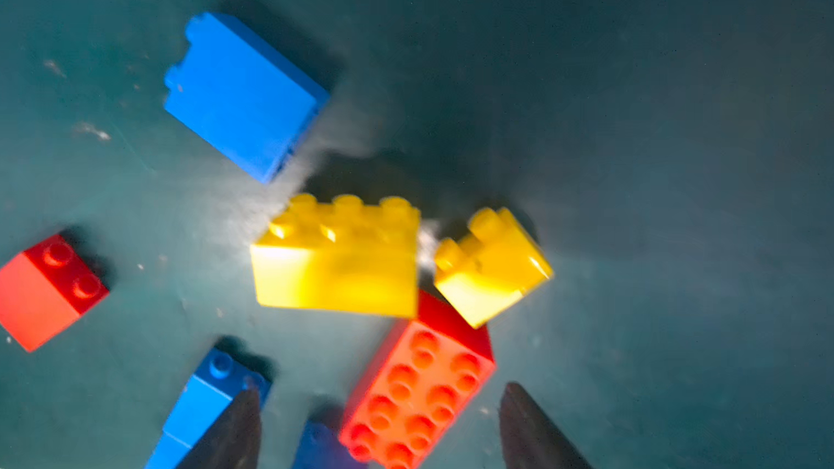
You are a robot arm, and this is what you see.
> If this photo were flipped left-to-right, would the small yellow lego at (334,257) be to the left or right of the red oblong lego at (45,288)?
Left
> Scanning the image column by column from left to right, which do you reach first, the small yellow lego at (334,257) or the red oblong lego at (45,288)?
The red oblong lego
